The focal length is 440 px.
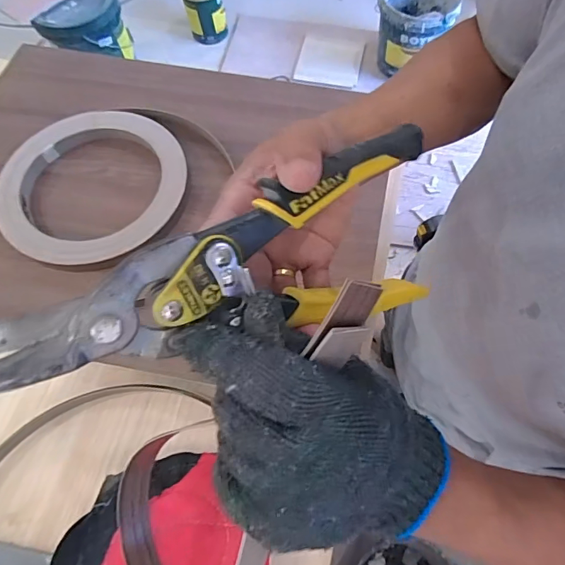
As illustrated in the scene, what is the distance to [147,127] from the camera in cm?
63.2

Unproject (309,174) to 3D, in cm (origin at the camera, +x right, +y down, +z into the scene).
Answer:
(1.4, -5.1, 20.3)

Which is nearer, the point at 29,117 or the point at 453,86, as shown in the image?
the point at 453,86

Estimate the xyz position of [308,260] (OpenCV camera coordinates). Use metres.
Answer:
(0.017, -0.014, 0.270)

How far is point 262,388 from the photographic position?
174mm

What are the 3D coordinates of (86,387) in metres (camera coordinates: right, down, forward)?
(-0.225, 0.123, 0.550)

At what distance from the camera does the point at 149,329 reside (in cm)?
20.6

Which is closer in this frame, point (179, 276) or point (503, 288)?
point (179, 276)

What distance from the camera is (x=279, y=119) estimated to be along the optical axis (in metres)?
0.65

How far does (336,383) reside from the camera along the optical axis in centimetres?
18.1

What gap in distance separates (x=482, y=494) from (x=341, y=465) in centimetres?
11.1

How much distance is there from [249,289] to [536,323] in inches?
6.77

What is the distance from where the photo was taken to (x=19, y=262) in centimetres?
58.2

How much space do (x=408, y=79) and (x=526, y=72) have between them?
0.10 m

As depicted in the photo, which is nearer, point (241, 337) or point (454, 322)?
point (241, 337)

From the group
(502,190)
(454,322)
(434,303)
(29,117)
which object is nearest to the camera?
(502,190)

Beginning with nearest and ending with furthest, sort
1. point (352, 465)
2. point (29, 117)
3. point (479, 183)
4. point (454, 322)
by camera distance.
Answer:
1. point (352, 465)
2. point (479, 183)
3. point (454, 322)
4. point (29, 117)

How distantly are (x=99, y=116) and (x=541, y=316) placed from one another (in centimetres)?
62.4

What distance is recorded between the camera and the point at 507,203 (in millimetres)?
273

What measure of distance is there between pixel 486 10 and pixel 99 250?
475 millimetres

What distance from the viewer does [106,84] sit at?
687mm

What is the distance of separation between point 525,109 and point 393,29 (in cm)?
152.9

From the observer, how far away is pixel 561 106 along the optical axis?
0.711 feet
